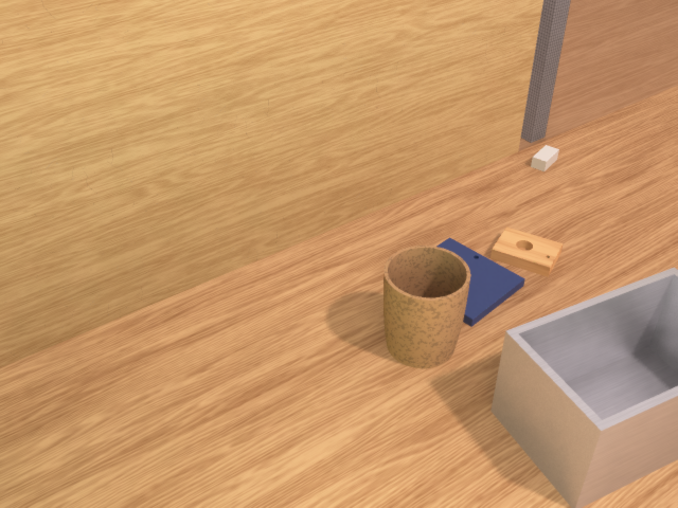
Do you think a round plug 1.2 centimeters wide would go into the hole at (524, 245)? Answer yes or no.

yes

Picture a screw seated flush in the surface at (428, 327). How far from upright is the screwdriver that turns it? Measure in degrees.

88

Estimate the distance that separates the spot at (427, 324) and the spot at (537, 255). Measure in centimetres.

22.1

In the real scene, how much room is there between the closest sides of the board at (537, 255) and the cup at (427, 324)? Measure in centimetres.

12.7

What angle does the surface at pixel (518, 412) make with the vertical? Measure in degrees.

0

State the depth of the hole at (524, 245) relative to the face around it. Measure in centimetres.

1.1

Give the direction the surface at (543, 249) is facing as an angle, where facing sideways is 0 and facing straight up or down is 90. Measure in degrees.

90

